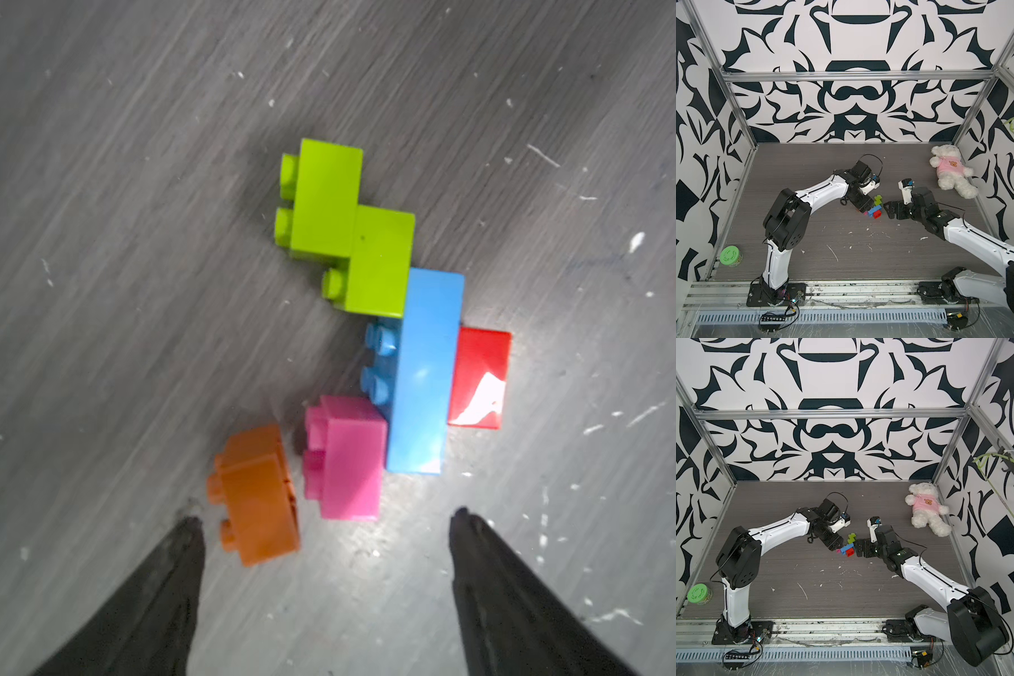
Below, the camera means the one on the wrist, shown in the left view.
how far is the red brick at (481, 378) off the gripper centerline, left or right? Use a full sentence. Compared with the fingertips, the red brick at (481, 378) sits off to the side by 5.4 cm right.
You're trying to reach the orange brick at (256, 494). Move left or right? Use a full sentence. To grasp the orange brick at (256, 494), the jaws have to slide left.
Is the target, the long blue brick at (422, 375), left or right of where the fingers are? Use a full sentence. Horizontally, the long blue brick at (422, 375) is offset from the gripper to the right.
